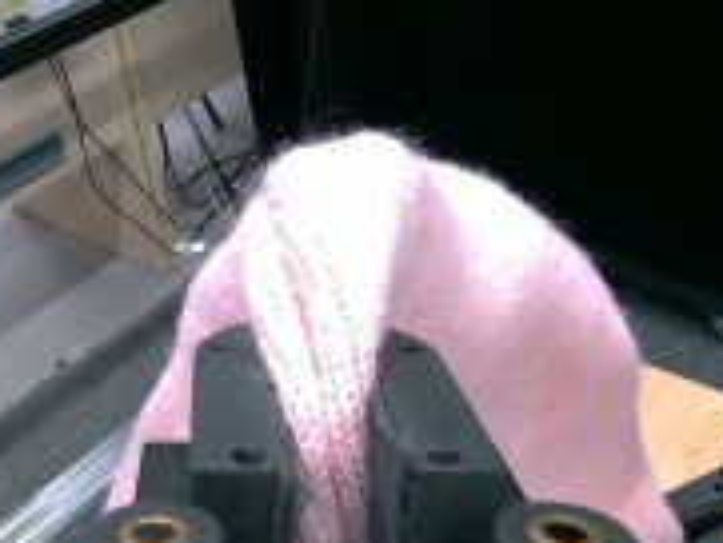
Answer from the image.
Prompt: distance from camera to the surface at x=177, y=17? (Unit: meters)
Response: approx. 1.64 metres

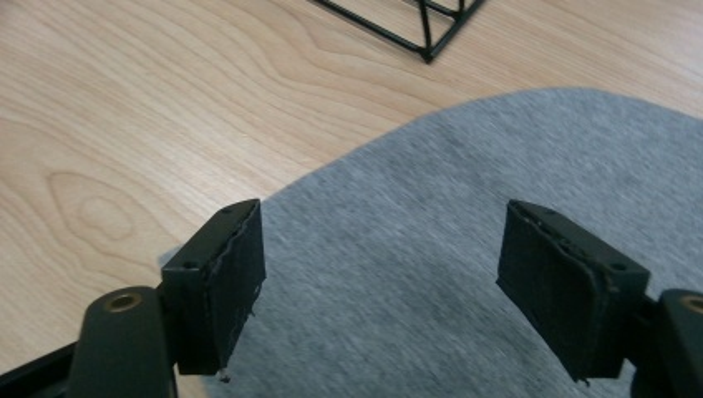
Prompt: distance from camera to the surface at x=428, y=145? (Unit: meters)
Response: approx. 0.15 metres

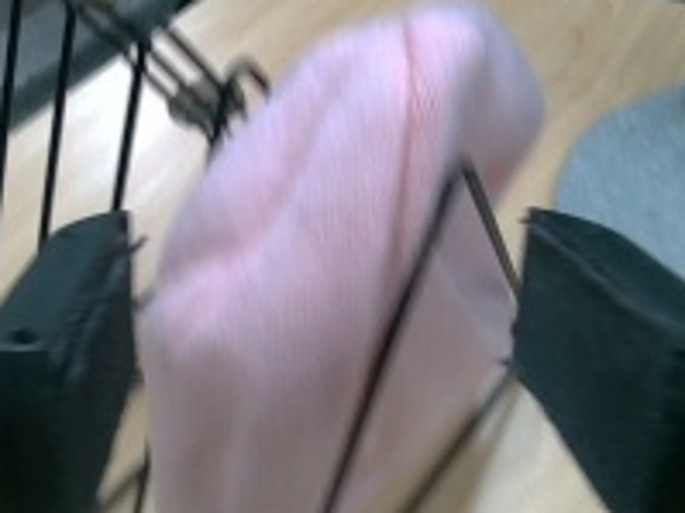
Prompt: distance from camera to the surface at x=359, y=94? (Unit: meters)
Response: approx. 0.15 metres

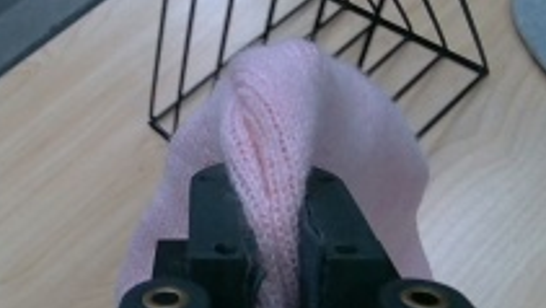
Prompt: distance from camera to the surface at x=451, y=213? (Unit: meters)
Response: approx. 0.35 metres

